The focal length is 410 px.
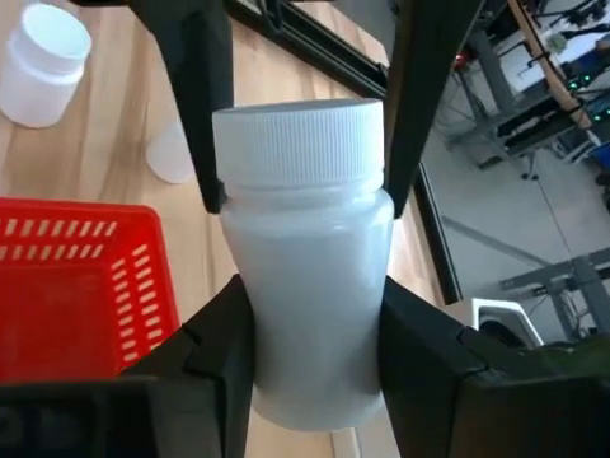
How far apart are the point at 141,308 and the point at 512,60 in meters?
3.743

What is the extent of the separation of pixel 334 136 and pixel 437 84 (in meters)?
0.037

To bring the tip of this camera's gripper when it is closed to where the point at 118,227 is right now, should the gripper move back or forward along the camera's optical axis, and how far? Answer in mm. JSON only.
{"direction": "forward", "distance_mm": 119}

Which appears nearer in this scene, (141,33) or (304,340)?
(304,340)

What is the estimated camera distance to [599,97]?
3.237 metres

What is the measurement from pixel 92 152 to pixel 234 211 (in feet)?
0.809

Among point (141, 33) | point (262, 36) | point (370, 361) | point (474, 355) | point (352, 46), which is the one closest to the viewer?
point (474, 355)

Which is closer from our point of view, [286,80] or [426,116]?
[426,116]

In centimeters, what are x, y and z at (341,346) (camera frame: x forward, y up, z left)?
(8.5, -2.4, -0.7)

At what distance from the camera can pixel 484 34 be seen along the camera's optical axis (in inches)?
128.97

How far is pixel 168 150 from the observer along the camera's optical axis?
291 mm

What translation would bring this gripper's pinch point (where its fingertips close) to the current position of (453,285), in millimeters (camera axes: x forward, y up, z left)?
(433, -55, -185)

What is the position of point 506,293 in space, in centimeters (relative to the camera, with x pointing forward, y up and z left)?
(295.7, -44.8, -140.2)

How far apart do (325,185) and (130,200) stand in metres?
0.249

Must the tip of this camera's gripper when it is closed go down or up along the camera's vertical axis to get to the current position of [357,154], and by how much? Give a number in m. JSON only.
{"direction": "up", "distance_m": 0.031}

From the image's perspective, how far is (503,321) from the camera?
1.032 feet

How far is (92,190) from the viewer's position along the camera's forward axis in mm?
269

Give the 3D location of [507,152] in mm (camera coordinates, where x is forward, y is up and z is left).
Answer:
(3460, 630, -1655)

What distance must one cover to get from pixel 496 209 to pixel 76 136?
3.624 meters

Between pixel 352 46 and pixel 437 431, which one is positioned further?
pixel 352 46

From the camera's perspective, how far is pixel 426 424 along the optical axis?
7.4cm

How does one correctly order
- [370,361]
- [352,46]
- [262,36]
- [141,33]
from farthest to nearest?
1. [352,46]
2. [262,36]
3. [141,33]
4. [370,361]

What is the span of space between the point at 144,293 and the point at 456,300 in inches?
16.56

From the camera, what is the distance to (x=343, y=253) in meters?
0.077

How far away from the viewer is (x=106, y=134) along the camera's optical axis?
0.293 metres

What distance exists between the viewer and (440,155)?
3134mm

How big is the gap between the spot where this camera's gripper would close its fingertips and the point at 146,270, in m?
0.153
